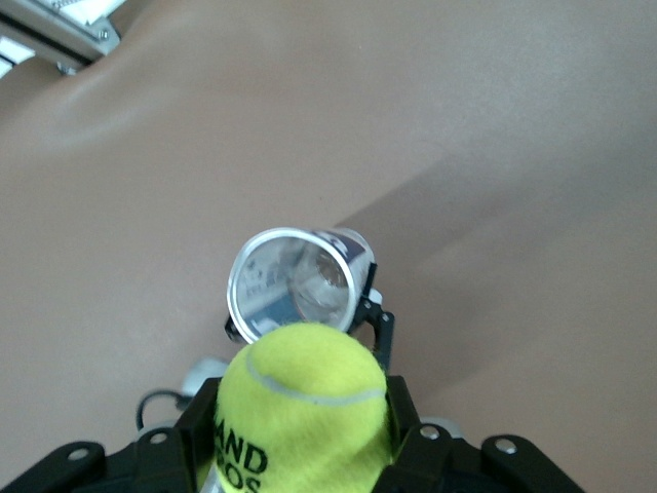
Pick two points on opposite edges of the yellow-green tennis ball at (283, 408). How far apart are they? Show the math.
Real span ~ 5.4 cm
Opposite edges: (217, 408), (386, 408)
Span in the image = 386 - 217 = 169 px
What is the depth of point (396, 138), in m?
0.415
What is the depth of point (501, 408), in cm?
42.7
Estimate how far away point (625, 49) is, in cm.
38.3
